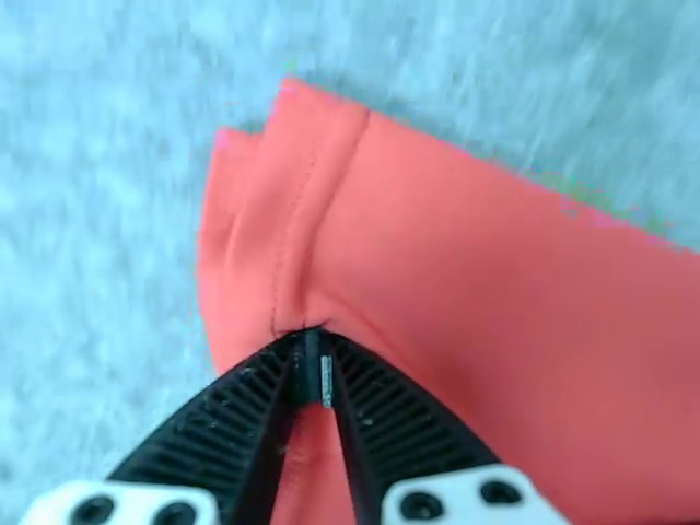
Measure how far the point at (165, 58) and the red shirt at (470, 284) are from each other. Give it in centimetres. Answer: 9.1 centimetres
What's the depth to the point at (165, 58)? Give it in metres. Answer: 0.117 metres
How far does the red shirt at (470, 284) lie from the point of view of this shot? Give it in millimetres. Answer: 124 millimetres
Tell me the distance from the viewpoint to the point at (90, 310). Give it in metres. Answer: 0.131 metres
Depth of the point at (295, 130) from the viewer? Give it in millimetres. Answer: 120 millimetres
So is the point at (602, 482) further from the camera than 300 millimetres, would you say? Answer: No
